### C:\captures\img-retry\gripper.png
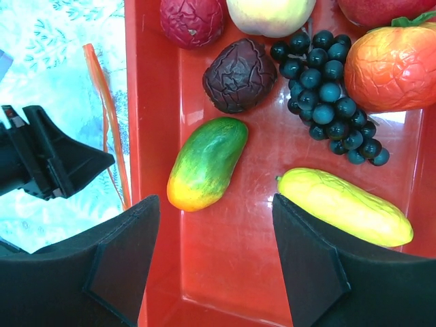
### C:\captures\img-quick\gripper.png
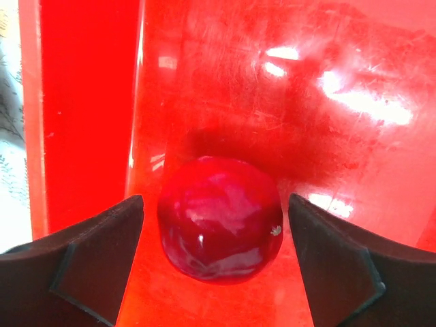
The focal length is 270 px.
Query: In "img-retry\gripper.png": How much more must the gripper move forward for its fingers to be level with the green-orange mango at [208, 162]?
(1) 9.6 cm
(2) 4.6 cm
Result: (1) 9.6 cm
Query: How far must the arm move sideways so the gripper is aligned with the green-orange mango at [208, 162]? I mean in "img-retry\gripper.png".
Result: 0.9 cm left
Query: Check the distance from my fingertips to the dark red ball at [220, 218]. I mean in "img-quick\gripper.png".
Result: 1.7 cm
